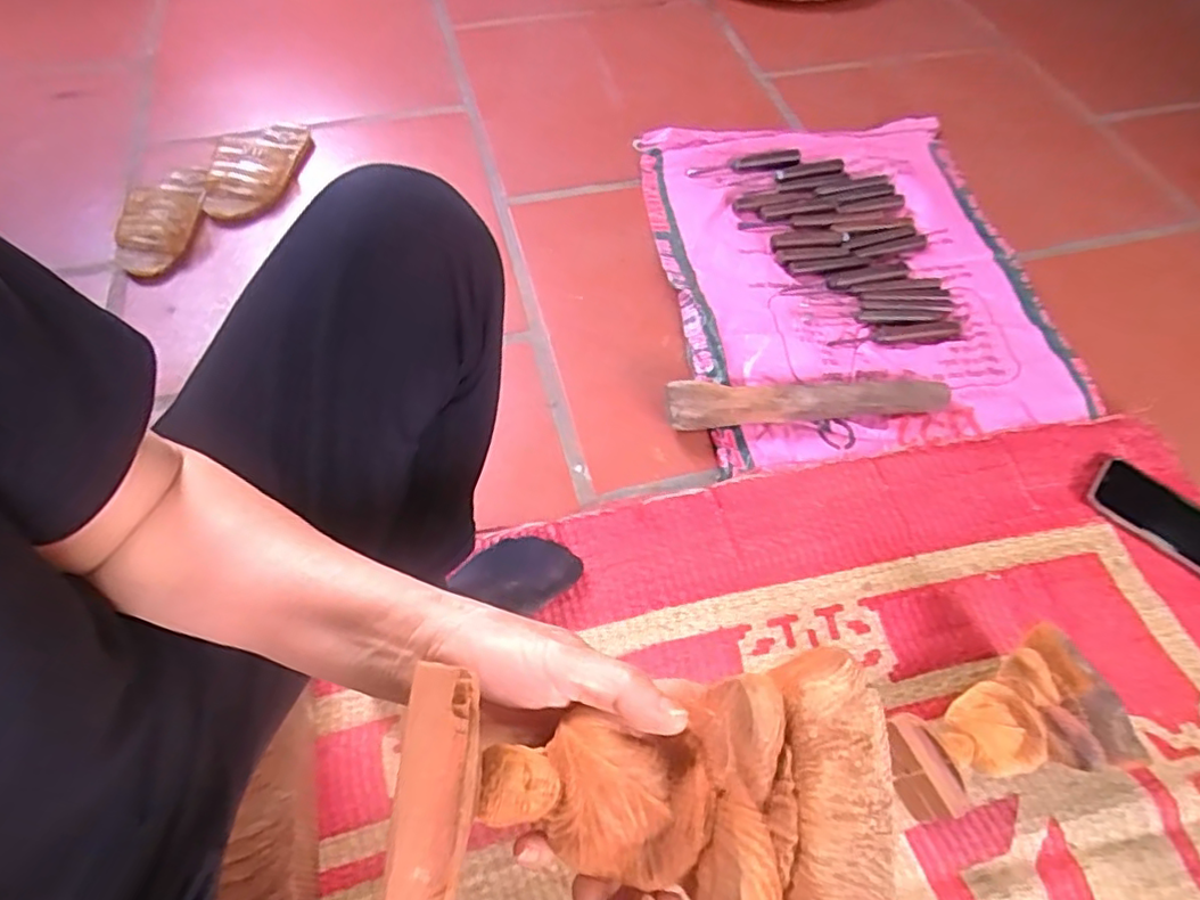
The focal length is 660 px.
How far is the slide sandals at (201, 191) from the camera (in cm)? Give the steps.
Edge pixels: (115, 254), (312, 134)
Real span: about 31.1 cm
Span in pixels = sqrt((312 - 115)^2 + (254 - 134)^2) = 231 px
Depth = focal length * real span / span in pixels = 660 * 31.1 / 231 = 88.9 cm
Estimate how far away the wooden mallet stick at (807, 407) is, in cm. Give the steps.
Edge pixels: (665, 405), (950, 400)
Real span: about 32.6 cm
Span in pixels = sqrt((950 - 665)^2 + (405 - 400)^2) = 285 px
Depth = focal length * real span / span in pixels = 660 * 32.6 / 285 = 75.5 cm
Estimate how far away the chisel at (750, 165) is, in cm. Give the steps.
Edge pixels: (686, 173), (801, 156)
Real span: about 17.5 cm
Span in pixels = sqrt((801 - 686)^2 + (173 - 156)^2) = 116 px
Depth = focal length * real span / span in pixels = 660 * 17.5 / 116 = 99.6 cm
